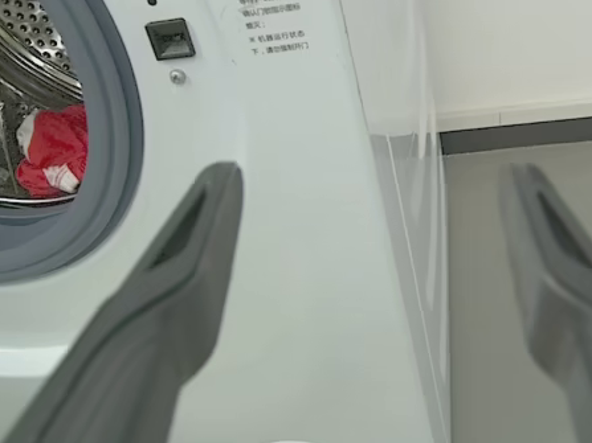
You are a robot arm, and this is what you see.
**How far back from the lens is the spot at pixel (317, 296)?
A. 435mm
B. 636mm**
A

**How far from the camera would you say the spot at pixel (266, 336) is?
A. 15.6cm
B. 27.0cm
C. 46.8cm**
C

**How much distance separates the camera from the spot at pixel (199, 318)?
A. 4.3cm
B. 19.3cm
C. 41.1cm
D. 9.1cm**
D

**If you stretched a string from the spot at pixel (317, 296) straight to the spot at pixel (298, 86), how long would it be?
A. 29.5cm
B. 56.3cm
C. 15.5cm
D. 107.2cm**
C

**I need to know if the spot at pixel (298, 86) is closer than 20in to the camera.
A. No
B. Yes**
B

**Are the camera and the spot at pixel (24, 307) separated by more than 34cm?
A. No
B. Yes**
B

